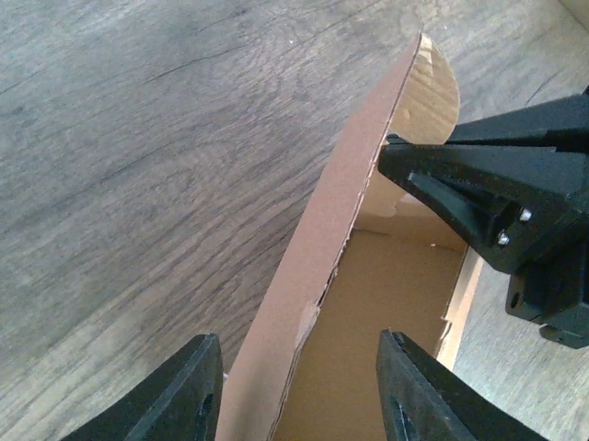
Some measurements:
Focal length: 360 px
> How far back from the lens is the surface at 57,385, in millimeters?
199 millimeters
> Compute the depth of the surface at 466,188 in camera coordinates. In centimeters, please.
16.4 centimeters
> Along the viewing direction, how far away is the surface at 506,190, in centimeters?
13.2 centimeters
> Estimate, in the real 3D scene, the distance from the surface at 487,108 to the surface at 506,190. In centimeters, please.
25.0 centimeters
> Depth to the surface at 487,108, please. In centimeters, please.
33.8 centimeters
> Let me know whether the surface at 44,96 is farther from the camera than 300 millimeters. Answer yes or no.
No
